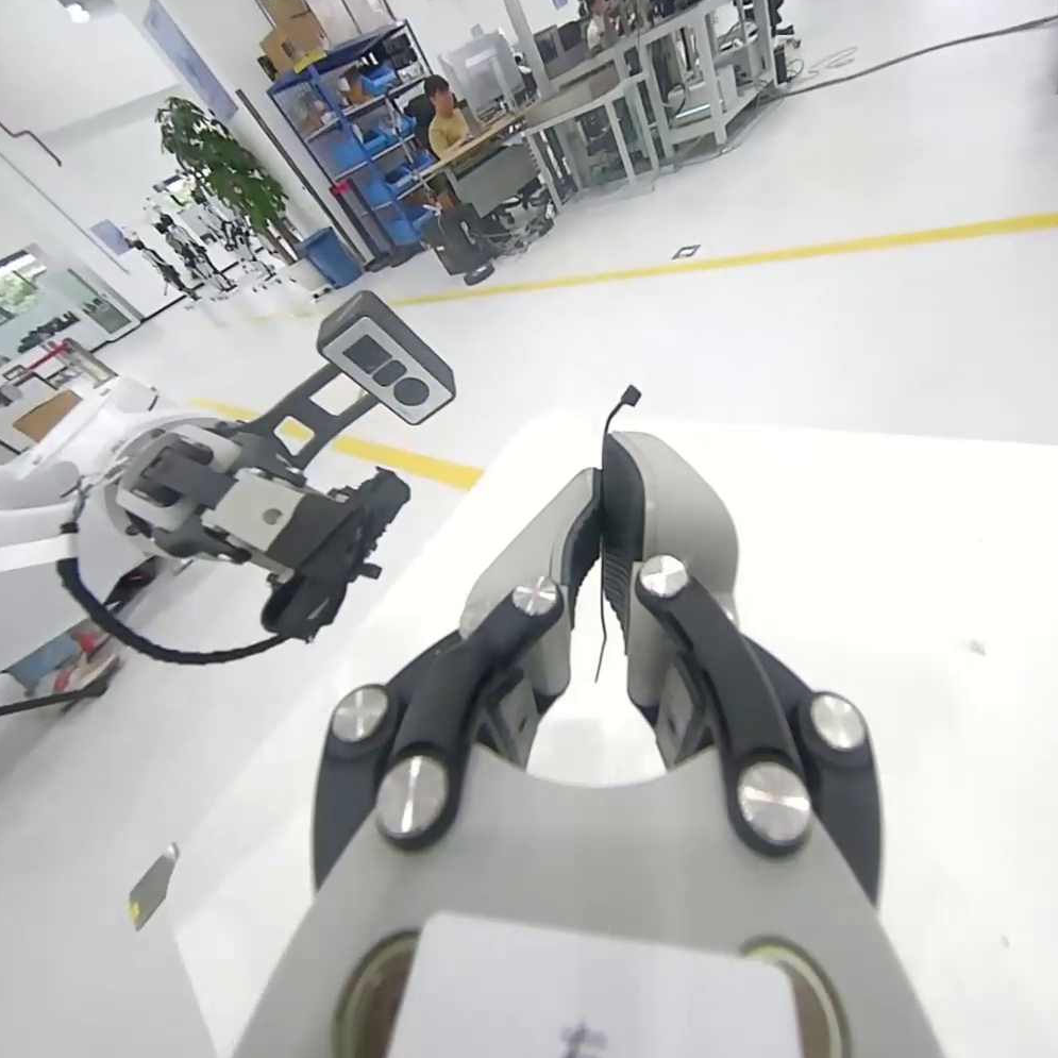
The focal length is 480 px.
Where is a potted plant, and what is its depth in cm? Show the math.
Pixel: (196, 138)
Endpoints: (214, 196), (253, 157)
Apparent span = √((253 − 214)² + (196 − 157)²) = 55 px
Physical span ≈ 51.1 cm
Distance = focal length × physical span / apparent span = 480 × 51.1 / 55 = 446.0 cm
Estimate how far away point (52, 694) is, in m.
1.657
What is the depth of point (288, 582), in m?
0.151
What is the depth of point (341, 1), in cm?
382.9
